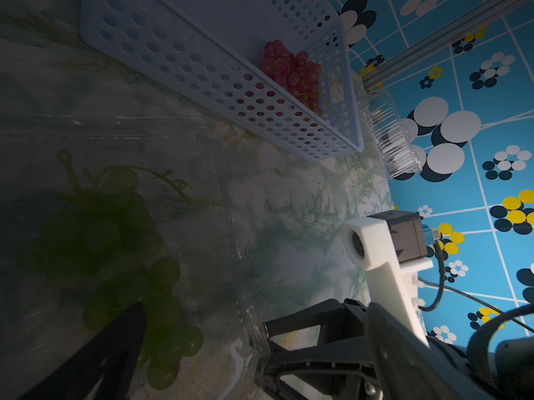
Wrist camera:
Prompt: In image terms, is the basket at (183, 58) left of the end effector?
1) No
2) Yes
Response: 2

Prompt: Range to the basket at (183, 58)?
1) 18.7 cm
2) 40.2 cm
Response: 1

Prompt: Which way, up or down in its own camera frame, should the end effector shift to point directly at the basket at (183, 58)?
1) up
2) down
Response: 1

